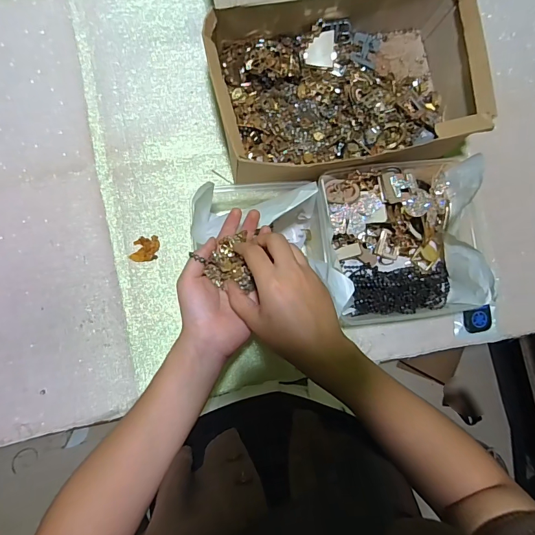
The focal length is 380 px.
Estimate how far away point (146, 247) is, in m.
0.510
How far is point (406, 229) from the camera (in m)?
0.460
